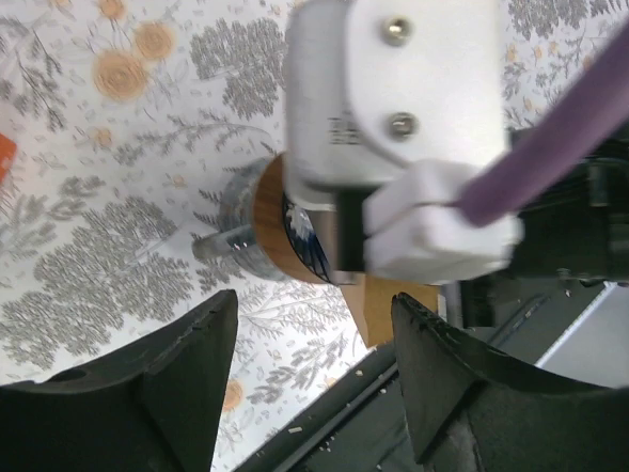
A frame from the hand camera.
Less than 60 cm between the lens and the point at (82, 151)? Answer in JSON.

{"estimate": true}

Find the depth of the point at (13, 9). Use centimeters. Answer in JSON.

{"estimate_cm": 31.1}

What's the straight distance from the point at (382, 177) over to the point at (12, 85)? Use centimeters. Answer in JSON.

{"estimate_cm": 34.4}

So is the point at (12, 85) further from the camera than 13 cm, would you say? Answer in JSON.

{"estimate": true}

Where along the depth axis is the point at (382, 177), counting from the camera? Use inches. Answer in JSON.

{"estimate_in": 3.2}

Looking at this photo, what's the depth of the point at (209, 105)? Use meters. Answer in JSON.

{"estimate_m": 0.364}

